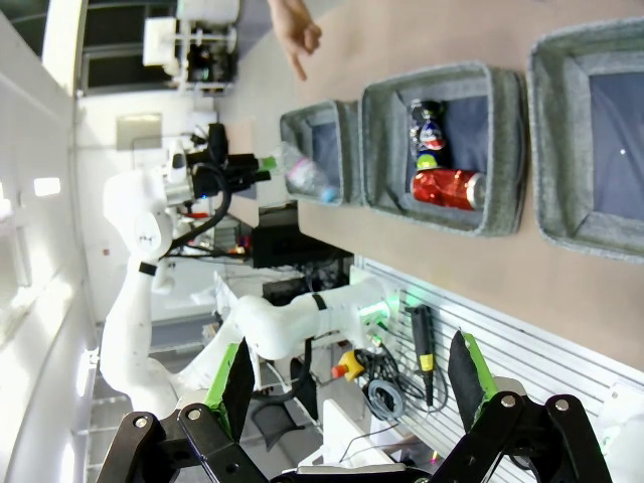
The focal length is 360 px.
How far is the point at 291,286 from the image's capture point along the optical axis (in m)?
2.96

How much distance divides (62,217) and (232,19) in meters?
3.48

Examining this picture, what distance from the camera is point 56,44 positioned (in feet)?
12.87

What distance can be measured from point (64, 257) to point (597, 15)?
525.5cm

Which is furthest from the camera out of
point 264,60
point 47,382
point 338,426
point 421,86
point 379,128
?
point 264,60

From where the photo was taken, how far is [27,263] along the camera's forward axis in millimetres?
2511

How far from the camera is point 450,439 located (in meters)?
0.80

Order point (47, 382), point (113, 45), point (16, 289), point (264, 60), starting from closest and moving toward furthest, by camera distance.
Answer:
point (16, 289) → point (47, 382) → point (264, 60) → point (113, 45)

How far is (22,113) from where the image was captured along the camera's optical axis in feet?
8.55

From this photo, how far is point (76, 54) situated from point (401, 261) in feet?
20.78

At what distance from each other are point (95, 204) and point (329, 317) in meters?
5.89

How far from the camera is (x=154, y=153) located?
5.68 m

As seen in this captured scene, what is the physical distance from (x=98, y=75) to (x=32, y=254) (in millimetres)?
3671

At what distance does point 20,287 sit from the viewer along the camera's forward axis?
7.826ft

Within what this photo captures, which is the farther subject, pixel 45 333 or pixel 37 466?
pixel 45 333

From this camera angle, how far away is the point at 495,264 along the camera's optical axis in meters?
0.50

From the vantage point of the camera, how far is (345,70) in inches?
30.66

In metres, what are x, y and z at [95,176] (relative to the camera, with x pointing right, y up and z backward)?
(-3.735, 1.223, -5.284)

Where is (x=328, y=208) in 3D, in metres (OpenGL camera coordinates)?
(0.022, 0.105, -0.939)

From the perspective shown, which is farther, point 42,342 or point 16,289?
point 42,342

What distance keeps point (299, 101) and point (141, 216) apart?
0.59 m

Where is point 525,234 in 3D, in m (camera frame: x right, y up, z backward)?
(0.275, 0.020, -0.442)
